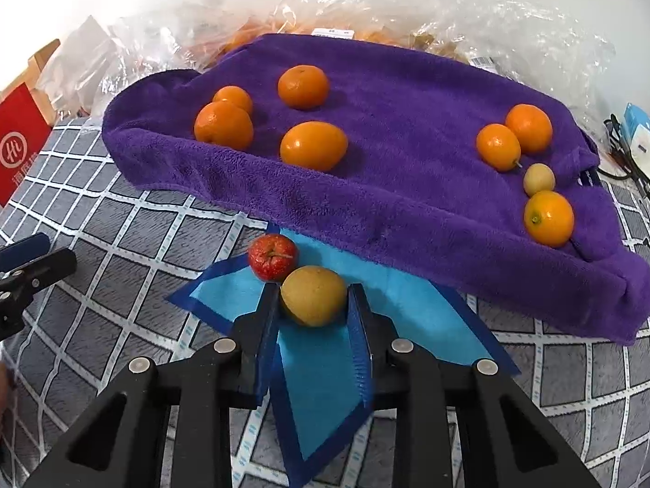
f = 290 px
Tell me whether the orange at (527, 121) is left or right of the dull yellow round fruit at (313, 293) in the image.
right

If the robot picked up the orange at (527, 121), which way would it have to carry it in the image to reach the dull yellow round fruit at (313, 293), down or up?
down

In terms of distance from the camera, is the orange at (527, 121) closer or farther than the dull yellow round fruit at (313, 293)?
farther

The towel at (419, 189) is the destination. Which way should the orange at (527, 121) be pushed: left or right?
left

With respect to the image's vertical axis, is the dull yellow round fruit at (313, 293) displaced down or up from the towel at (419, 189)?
down

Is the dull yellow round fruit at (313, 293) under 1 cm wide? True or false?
false

